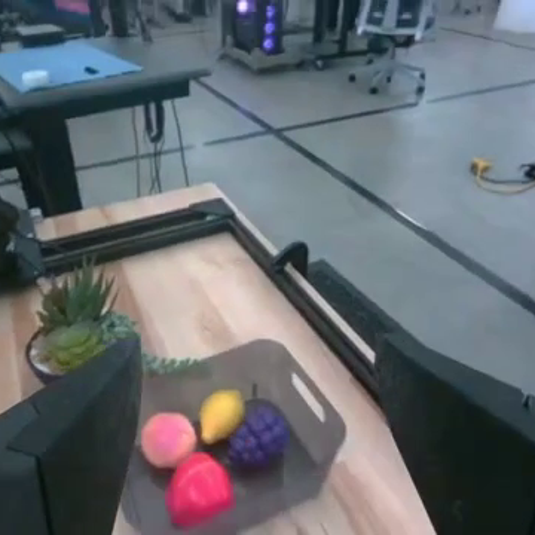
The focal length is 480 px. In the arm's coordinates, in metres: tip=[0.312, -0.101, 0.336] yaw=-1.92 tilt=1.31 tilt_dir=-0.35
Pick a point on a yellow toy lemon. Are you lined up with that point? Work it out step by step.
Yellow toy lemon: at (223, 406)
Going straight down, the gripper lands: below the image
Offset right in the image ≈ 0.000 m
Offset up in the image ≈ 0.231 m
Image right, in the arm's axes = (cos(yaw), sin(yaw)) = (cos(-1.92), sin(-1.92)) = (-0.342, -0.940)
Image up, in the arm's axes = (-sin(yaw), cos(yaw)) = (0.940, -0.342)
Move = offset right × image right + offset up × image up = 0.000 × (-0.342, -0.940) + 0.231 × (0.940, -0.342) = (0.217, -0.079) m
New position = tip + move = (0.312, -0.101) + (0.217, -0.079) = (0.529, -0.180) m
Distance to move = √(0.217² + (-0.079)²) = 0.231 m
Lined up (within 0.02 m)? 0.231 ≥ 0.02, so no
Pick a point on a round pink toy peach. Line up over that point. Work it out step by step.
Round pink toy peach: at (168, 433)
Going straight down, the gripper lands: below the image
Offset right in the image ≈ -0.051 m
Offset up in the image ≈ 0.199 m
Image right, in the arm's axes = (cos(yaw), sin(yaw)) = (cos(-1.92), sin(-1.92)) = (-0.342, -0.940)
Image up, in the arm's axes = (-sin(yaw), cos(yaw)) = (0.940, -0.342)
Move = offset right × image right + offset up × image up = -0.051 × (-0.342, -0.940) + 0.199 × (0.940, -0.342) = (0.205, -0.020) m
New position = tip + move = (0.312, -0.101) + (0.205, -0.020) = (0.517, -0.121) m
Distance to move = √(0.205² + (-0.020)²) = 0.206 m
Lined up already (within 0.02 m)? 0.206 ≥ 0.02, so no
